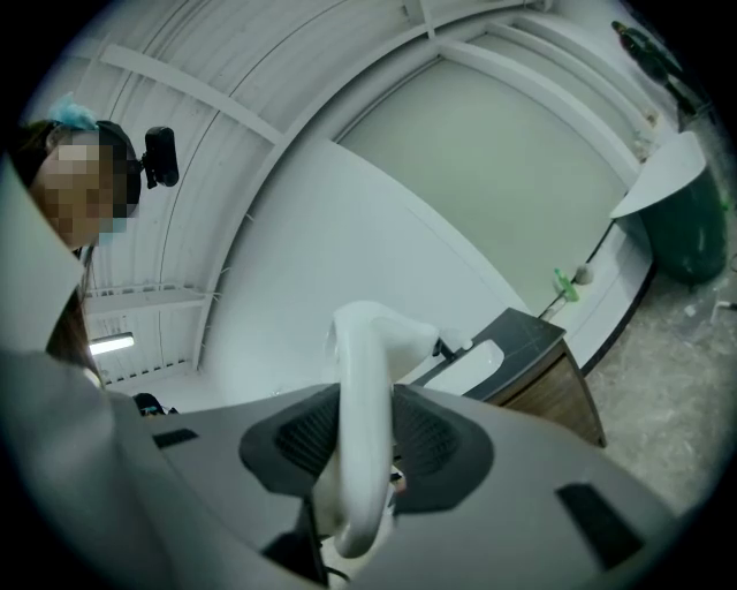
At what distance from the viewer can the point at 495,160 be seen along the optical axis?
2.640 ft

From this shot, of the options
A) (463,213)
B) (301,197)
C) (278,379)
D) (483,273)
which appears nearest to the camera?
(483,273)

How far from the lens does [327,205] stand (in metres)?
1.066

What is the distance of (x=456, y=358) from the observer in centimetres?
78.7

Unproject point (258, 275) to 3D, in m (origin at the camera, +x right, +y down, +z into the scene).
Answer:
(-0.954, -0.168, 1.344)

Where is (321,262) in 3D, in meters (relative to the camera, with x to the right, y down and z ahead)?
(-0.312, -0.219, 1.107)

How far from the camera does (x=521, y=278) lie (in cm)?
83.2

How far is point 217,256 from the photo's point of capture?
1.310 meters

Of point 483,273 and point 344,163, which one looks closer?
point 483,273

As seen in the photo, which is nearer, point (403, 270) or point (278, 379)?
point (403, 270)

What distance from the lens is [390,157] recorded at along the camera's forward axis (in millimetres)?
1033

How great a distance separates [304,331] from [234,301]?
0.987 metres

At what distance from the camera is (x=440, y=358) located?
34.80 inches

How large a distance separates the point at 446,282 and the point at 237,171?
1743mm

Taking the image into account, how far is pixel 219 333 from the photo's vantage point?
171.2 cm

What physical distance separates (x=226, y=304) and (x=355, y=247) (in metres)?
1.636

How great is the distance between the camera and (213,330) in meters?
1.773

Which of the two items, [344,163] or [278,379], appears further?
[278,379]

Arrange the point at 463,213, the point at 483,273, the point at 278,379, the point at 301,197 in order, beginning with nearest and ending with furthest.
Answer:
the point at 483,273 < the point at 463,213 < the point at 301,197 < the point at 278,379

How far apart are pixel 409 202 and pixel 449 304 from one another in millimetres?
601

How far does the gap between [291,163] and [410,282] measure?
4.465 ft

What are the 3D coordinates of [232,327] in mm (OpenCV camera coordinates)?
(-1486, 350, 1579)

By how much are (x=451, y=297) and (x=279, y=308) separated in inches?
47.91
